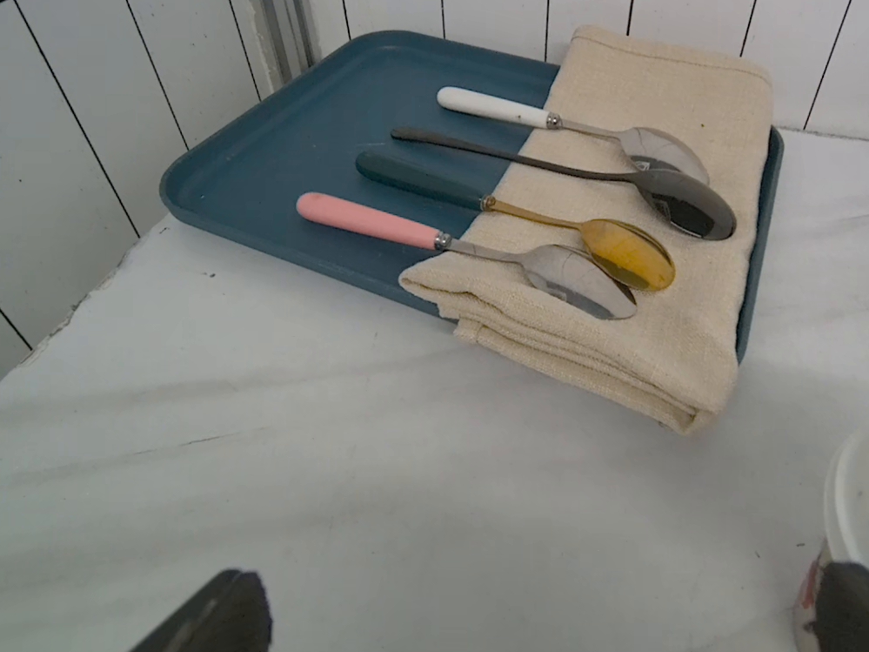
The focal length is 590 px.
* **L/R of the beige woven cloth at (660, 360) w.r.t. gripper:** Right
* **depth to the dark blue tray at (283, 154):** 34.7 centimeters
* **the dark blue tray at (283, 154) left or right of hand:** Left
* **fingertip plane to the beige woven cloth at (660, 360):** 11.1 centimeters
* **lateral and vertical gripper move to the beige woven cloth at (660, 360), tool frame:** Right: 5.1 centimeters, then down: 3.9 centimeters
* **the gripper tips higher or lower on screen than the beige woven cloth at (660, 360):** Lower
